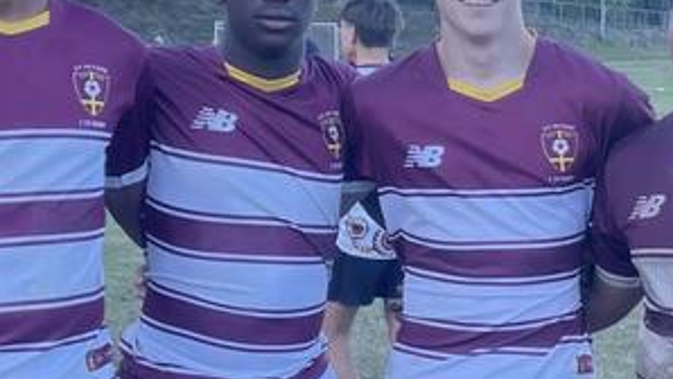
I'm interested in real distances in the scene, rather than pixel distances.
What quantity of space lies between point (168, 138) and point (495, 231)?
890 mm

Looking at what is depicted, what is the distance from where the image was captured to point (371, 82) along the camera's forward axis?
144 inches

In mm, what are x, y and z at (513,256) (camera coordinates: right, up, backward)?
(465, -175, -3378)

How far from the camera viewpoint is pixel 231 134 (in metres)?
3.35

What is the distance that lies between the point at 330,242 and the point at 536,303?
1.89 feet

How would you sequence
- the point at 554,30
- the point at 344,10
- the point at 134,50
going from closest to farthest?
the point at 134,50, the point at 344,10, the point at 554,30

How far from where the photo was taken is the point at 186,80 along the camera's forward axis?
3.42 meters

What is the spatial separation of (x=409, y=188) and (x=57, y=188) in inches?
40.1

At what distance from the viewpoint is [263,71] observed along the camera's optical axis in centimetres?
344

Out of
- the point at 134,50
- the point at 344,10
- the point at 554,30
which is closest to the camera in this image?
the point at 134,50

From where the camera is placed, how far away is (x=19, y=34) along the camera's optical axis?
2.95m

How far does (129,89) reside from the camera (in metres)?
3.13

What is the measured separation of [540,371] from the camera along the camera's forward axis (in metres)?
3.37

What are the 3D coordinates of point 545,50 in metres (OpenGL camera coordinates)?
(0.58, 0.39, -3.58)

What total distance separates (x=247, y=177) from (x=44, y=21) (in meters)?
0.65

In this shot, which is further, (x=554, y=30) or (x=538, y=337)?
(x=554, y=30)

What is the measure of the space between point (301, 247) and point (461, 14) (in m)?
0.78

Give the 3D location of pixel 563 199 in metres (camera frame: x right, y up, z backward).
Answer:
(0.61, -0.03, -3.43)

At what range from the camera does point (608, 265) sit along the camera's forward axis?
3446 mm

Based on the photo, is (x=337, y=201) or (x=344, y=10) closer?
(x=337, y=201)

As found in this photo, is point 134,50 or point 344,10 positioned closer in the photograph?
point 134,50

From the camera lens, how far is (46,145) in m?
2.89

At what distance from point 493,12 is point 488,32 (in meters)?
0.06
